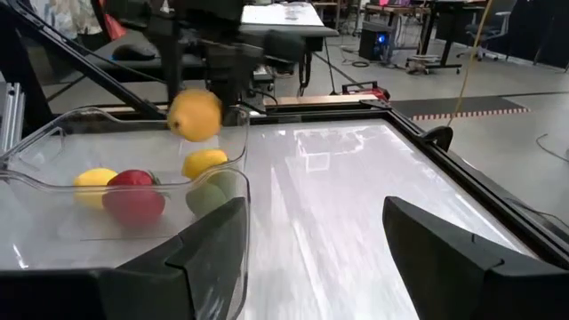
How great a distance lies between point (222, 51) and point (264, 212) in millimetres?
222

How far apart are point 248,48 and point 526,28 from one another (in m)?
5.970

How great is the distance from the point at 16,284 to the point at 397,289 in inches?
13.10

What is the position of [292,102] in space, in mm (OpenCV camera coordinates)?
(21, -156, 756)

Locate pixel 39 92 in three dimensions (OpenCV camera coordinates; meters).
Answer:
(-0.434, -0.123, 0.505)

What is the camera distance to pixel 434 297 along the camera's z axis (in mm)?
75

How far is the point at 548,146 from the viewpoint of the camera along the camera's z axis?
2455 millimetres

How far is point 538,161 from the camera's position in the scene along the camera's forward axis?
224.1 centimetres

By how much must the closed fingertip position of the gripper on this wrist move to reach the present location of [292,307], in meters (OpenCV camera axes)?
(-0.003, 0.127, 0.180)

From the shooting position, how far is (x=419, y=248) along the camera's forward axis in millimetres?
81

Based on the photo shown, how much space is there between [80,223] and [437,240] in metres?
0.404

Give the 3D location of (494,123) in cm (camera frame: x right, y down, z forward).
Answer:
(212.2, -39.7, 289.3)

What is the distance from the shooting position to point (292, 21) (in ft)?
3.831

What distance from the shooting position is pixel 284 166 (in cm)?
52.2

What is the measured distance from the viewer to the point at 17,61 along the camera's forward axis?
0.467m

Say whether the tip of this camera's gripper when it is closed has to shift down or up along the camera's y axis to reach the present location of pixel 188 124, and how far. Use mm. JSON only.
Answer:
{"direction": "up", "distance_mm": 58}

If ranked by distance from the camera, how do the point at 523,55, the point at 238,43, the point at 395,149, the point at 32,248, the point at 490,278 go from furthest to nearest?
the point at 523,55 → the point at 395,149 → the point at 32,248 → the point at 238,43 → the point at 490,278

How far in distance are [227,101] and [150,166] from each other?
0.251 metres

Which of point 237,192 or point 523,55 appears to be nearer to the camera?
point 237,192

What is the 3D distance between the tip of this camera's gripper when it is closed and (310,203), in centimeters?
32.7

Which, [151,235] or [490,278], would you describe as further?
[151,235]

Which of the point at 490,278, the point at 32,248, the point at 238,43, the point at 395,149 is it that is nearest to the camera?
the point at 490,278

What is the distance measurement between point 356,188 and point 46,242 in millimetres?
431

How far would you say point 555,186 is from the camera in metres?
1.964

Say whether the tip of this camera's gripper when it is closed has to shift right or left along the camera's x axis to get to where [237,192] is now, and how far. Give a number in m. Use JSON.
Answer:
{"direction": "left", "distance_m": 0.062}

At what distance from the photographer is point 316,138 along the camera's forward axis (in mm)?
625
